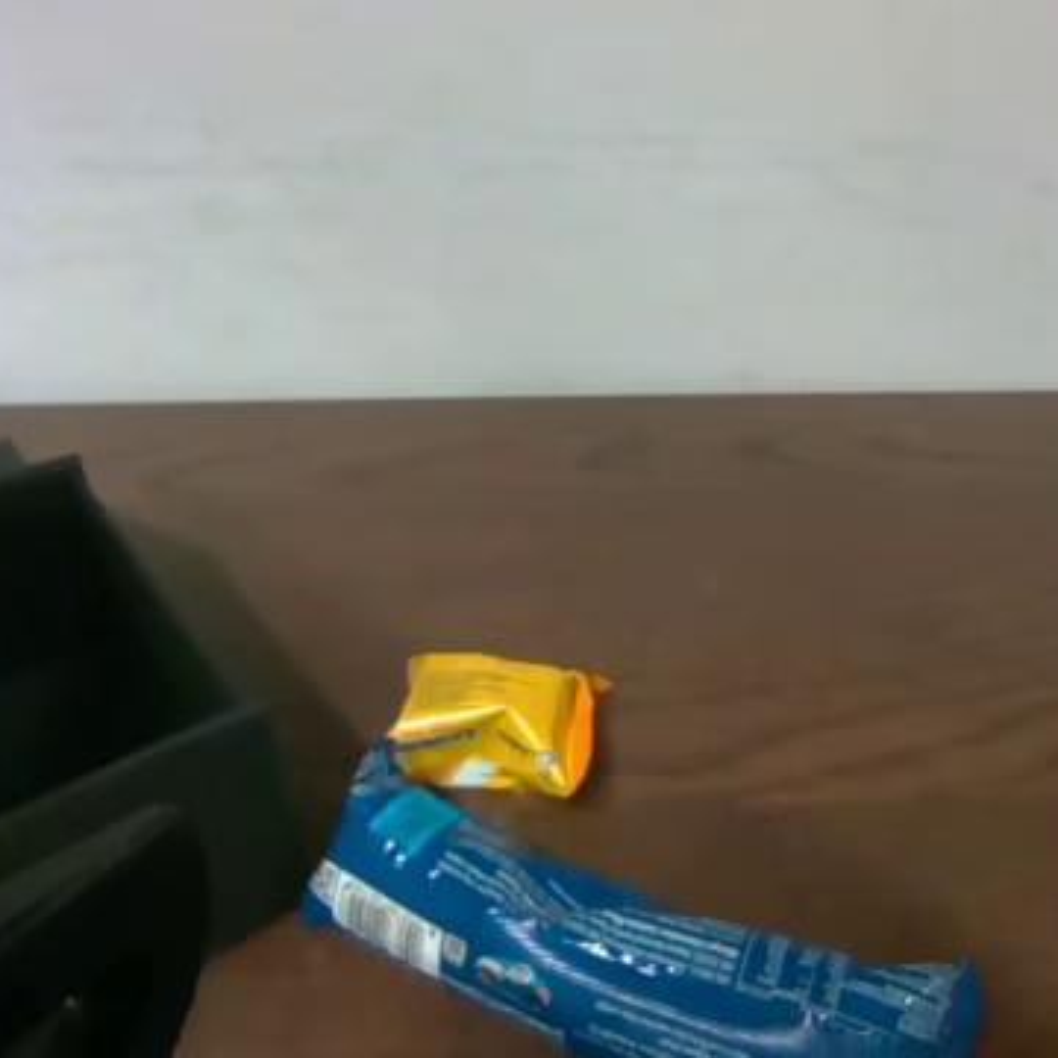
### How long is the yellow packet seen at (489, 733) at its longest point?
Around 2.4 in.

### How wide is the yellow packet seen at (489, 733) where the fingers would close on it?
Around 1.6 in.

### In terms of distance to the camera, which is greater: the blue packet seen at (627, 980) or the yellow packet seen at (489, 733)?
The yellow packet.

